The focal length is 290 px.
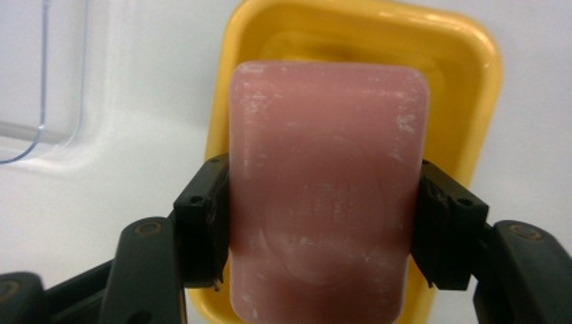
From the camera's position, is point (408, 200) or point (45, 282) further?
point (45, 282)

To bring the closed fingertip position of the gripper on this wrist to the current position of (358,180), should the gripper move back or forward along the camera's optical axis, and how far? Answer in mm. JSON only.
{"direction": "back", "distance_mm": 43}

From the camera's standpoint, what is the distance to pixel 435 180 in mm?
71

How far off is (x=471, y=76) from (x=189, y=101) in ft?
0.37

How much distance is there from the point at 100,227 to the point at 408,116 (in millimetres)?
157

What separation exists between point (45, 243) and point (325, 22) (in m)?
0.18

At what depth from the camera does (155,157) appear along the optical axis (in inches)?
5.63

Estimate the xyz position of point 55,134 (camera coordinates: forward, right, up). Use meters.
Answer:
(0.144, -0.114, 0.014)

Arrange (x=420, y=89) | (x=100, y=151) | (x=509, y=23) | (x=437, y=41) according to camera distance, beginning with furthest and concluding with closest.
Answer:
(x=100, y=151) > (x=509, y=23) > (x=437, y=41) > (x=420, y=89)

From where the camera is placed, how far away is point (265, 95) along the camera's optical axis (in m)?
0.07

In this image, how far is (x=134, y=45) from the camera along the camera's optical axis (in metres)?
0.13

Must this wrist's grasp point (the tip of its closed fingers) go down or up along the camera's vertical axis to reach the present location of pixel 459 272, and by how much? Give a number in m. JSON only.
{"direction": "down", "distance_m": 0.018}

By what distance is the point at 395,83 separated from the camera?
0.07 meters

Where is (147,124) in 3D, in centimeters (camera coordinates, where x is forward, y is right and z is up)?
(14.1, -6.6, 1.8)

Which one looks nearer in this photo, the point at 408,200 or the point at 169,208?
the point at 408,200

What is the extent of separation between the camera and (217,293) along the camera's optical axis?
0.358ft

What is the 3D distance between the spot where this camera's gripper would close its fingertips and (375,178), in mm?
45

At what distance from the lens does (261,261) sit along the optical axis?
0.249 feet

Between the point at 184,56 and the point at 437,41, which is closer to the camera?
the point at 437,41

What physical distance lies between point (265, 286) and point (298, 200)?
25 mm

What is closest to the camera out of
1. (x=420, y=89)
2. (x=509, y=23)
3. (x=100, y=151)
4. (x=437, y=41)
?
(x=420, y=89)

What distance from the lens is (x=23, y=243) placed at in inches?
6.16

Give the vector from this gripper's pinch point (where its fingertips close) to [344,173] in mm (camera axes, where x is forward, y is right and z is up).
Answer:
(-43, 5, 4)

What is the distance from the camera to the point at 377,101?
0.07 metres

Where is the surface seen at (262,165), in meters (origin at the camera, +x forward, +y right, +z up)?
(0.069, -0.005, -0.001)

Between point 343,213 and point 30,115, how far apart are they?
6.34 inches
